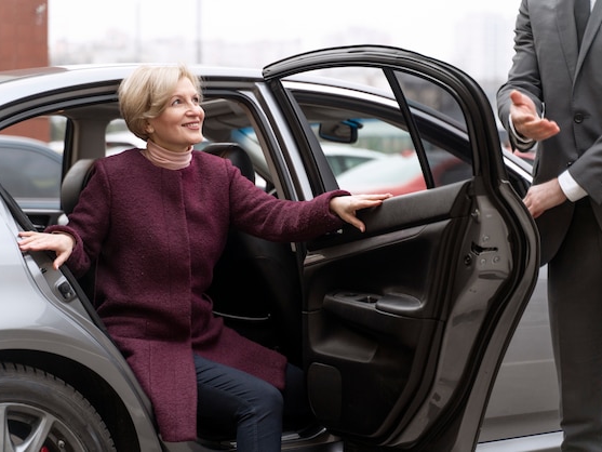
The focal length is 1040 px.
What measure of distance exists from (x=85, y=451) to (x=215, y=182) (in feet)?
2.72

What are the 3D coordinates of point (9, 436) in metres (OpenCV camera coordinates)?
(-0.69, 0.50, 2.46)

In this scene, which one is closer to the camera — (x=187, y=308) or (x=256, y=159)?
(x=187, y=308)

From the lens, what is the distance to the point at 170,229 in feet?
9.19

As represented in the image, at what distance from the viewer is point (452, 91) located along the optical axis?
2.48 m

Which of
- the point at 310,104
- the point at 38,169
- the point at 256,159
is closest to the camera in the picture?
the point at 310,104

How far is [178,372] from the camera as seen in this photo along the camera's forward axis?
8.99 ft

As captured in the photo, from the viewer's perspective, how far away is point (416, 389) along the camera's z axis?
8.77 feet

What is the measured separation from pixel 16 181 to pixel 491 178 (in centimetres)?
641

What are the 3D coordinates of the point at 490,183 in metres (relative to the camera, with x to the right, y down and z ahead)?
(0.45, -0.10, 2.50)

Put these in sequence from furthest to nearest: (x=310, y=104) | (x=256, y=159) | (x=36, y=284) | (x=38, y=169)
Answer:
(x=38, y=169) > (x=256, y=159) > (x=310, y=104) > (x=36, y=284)

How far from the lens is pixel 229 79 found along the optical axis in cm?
314

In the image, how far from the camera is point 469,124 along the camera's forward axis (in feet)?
8.12

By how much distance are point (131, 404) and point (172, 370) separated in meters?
0.17

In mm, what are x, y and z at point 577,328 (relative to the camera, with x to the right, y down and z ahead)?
(771, 285, 2904)

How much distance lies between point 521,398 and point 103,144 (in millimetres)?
1915

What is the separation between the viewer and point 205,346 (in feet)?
9.57

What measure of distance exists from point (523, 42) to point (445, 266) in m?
0.77

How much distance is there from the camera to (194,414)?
2.69m

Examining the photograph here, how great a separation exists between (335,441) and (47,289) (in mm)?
1032

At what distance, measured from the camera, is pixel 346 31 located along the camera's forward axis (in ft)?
77.6

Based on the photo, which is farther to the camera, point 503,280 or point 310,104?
point 310,104

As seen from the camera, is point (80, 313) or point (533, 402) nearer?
point (80, 313)
